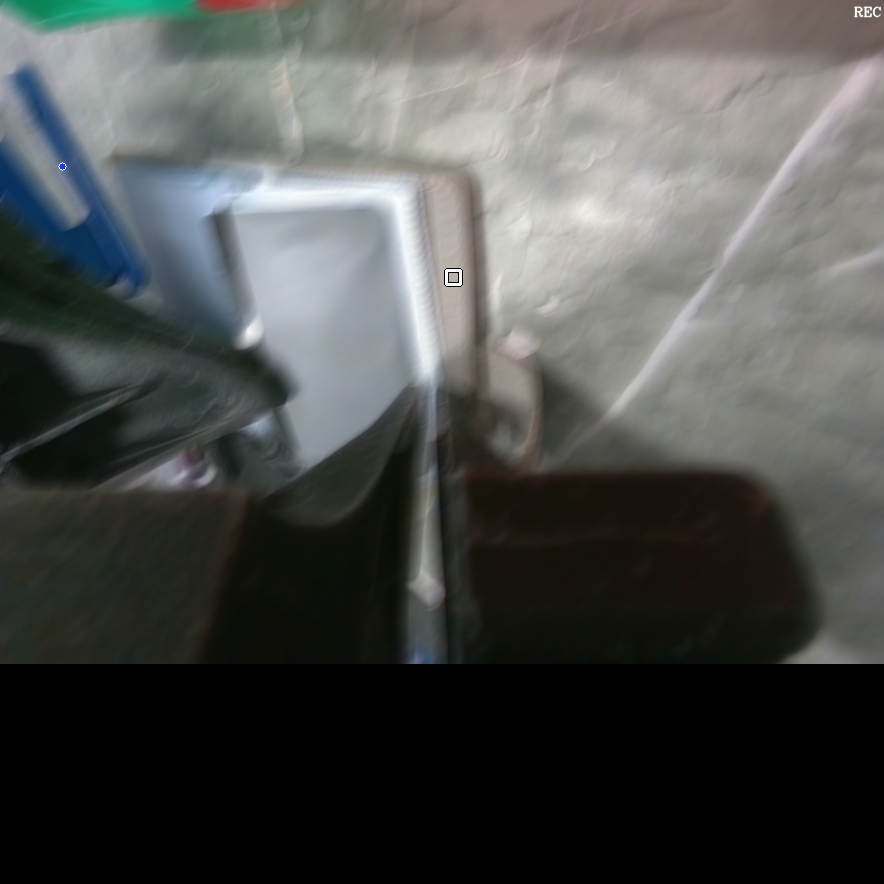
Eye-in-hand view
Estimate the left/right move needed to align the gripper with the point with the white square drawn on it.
0.3 cm to the right
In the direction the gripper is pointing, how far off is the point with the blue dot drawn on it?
about 21.1 cm
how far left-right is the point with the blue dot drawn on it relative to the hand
24.3 cm to the left
